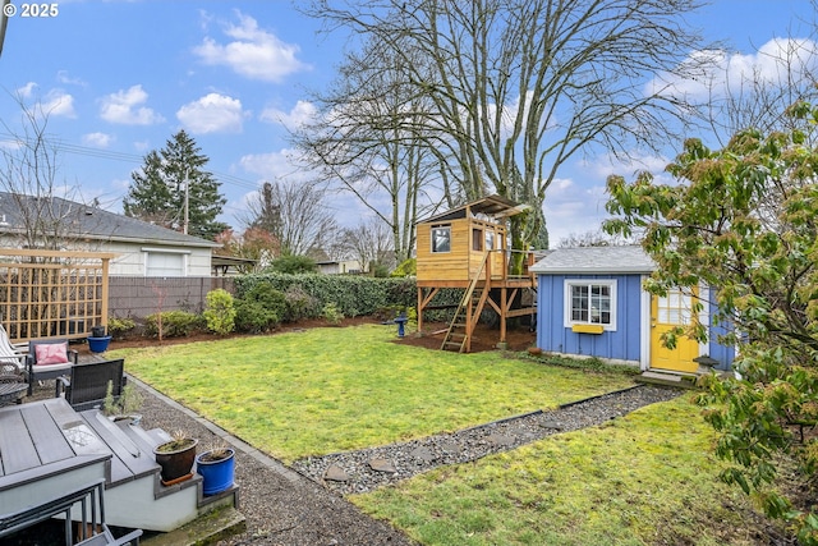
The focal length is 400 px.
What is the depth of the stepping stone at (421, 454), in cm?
402.3
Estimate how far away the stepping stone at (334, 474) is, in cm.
353.9
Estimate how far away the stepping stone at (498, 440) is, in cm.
445.9
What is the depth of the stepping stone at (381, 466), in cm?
374.0
